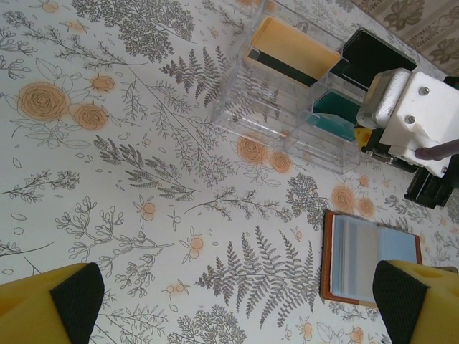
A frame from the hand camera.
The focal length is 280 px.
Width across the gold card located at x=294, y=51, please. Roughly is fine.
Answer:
5 centimetres
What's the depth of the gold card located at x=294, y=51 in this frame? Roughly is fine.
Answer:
29 centimetres
